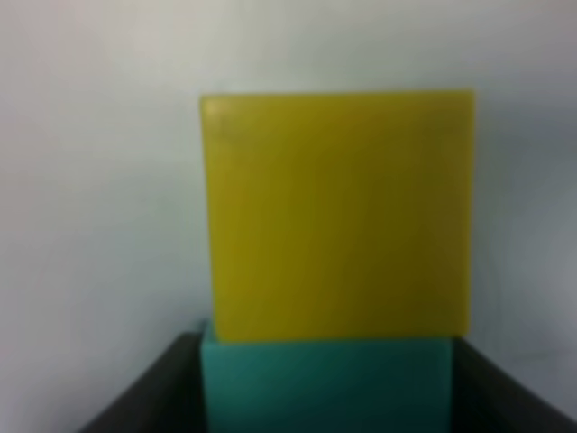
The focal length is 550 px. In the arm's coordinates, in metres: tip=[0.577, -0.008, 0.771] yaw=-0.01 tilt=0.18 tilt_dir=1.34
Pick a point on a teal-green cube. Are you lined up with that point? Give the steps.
Teal-green cube: pixel (325, 383)
Going straight down, the gripper lands at: (301, 354)
Gap right in the image ~ 0.002 m
Gap up in the image ~ 0.006 m, ignoring height (the point only appears below the landing spot because of the viewpoint)
Image right, in the arm's axes = (cos(yaw), sin(yaw)) = (cos(-0.01), sin(-0.01)) = (1.000, -0.010)
Image up, in the arm's axes = (-sin(yaw), cos(yaw)) = (0.010, 1.000)
Move = gap right * image right + gap up * image up = 0.002 * (1.000, -0.010) + 0.006 * (0.010, 1.000) = (0.002, 0.006) m
Goal = tip + move = (0.577, -0.008) + (0.002, 0.006) = (0.579, -0.002) m
Length of the move = sqrt(0.002**2 + 0.006**2) = 0.006 m
Lined up (within 0.02 m)? 0.006 < 0.02, so yes
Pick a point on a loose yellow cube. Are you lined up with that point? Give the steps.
Loose yellow cube: pixel (338, 212)
Going straight down, the gripper lands at: (301, 354)
Gap right in the image ~ 0.004 m
Gap up in the image ~ 0.036 m
Image right, in the arm's axes = (cos(yaw), sin(yaw)) = (cos(-0.01), sin(-0.01)) = (1.000, -0.010)
Image up, in the arm's axes = (-sin(yaw), cos(yaw)) = (0.010, 1.000)
Move = gap right * image right + gap up * image up = 0.004 * (1.000, -0.010) + 0.036 * (0.010, 1.000) = (0.004, 0.036) m
Goal = tip + move = (0.577, -0.008) + (0.004, 0.036) = (0.581, 0.028) m
Length of the move = sqrt(0.004**2 + 0.036**2) = 0.036 m
Lined up (within 0.02 m)? 0.036 >= 0.02, so no
